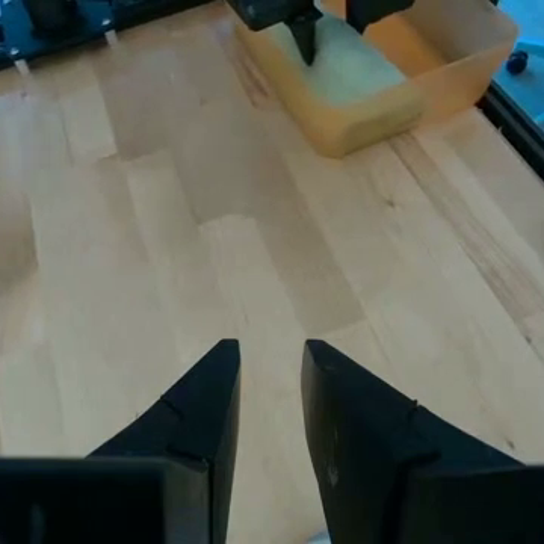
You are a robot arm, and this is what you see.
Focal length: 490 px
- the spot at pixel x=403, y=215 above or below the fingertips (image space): above
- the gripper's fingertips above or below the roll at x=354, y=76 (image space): below
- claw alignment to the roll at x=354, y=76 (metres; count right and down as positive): (0.09, -0.07)
